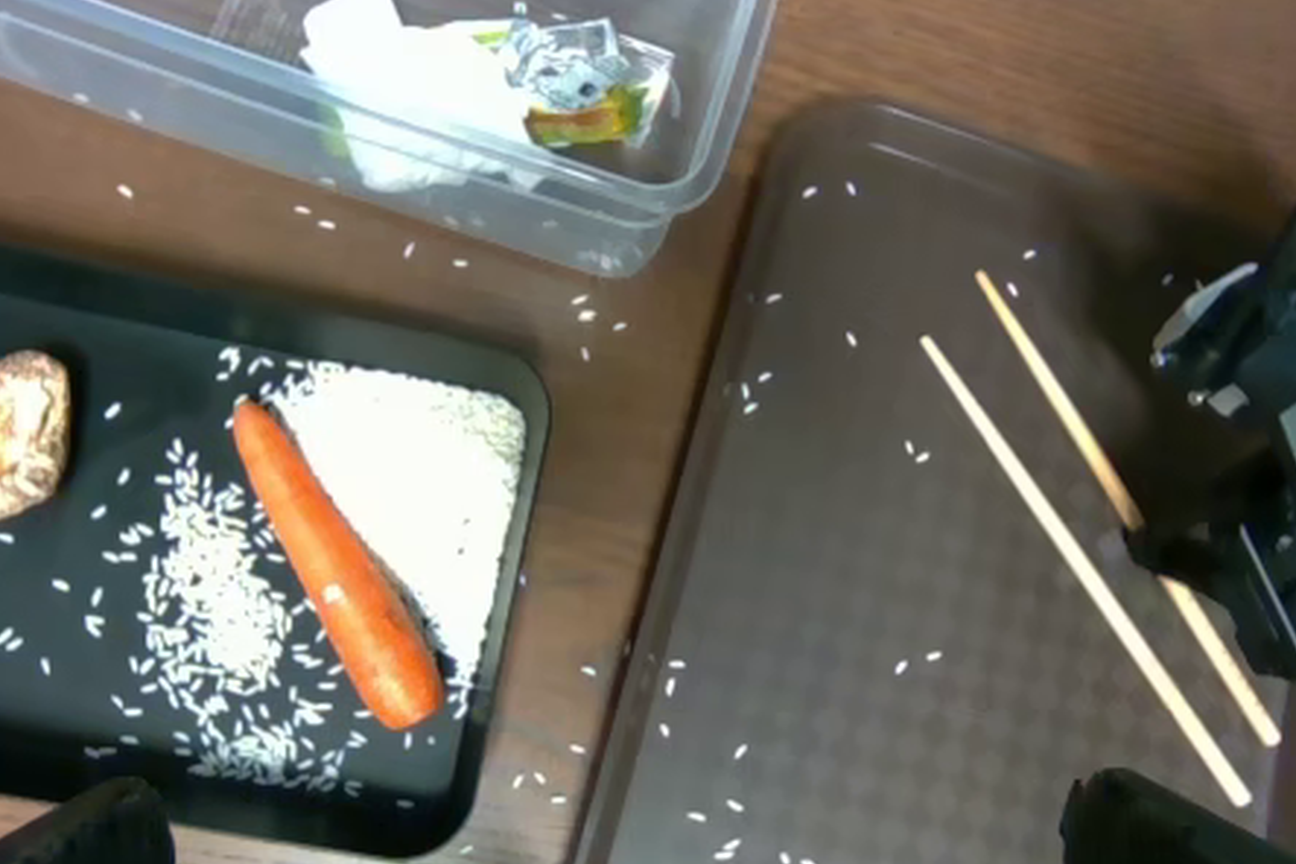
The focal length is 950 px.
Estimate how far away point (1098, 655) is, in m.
0.40
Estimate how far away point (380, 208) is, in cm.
39.9
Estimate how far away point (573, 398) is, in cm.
39.7
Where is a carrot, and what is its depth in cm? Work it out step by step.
Pixel: (369, 623)
Endpoints: (250, 403), (420, 719)
Size in pixels = sqrt((420 - 250)^2 + (719 - 403)^2) = 359 px
Physical size: about 13.9 cm
Depth = focal length * physical size / size in pixels = 950 * 13.9 / 359 = 36.8 cm
